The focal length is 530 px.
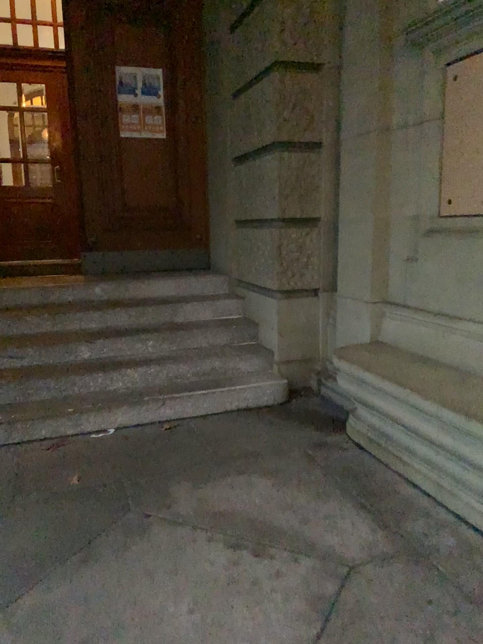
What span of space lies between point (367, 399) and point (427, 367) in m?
0.36

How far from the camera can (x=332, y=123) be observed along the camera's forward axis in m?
3.73

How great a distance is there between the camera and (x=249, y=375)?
3.81 metres

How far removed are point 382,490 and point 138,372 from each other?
1907mm

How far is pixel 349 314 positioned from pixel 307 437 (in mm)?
914

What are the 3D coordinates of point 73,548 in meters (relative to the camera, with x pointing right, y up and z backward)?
(-0.65, -0.91, -2.08)

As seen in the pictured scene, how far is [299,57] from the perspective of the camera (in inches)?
141

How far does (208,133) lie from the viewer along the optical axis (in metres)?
4.93

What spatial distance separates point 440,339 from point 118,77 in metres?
3.72

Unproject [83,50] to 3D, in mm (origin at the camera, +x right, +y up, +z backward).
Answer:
(-1387, 2331, -4691)

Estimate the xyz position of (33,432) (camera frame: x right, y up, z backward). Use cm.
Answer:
(-123, -70, -315)

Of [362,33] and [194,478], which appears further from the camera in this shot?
[362,33]

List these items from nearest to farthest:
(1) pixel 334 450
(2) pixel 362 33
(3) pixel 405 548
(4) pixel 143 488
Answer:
(3) pixel 405 548
(4) pixel 143 488
(1) pixel 334 450
(2) pixel 362 33

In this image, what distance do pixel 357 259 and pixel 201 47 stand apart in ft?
9.14

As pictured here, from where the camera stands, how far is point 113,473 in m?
2.70

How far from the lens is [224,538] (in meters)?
2.11

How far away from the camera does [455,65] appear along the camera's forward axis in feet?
8.68

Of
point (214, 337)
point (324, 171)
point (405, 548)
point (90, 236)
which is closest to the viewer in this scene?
point (405, 548)

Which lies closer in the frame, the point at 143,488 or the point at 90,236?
the point at 143,488

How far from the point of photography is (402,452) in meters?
2.61

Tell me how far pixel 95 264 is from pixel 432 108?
10.6 feet

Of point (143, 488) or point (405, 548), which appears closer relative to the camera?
point (405, 548)

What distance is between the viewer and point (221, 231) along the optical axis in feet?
16.3
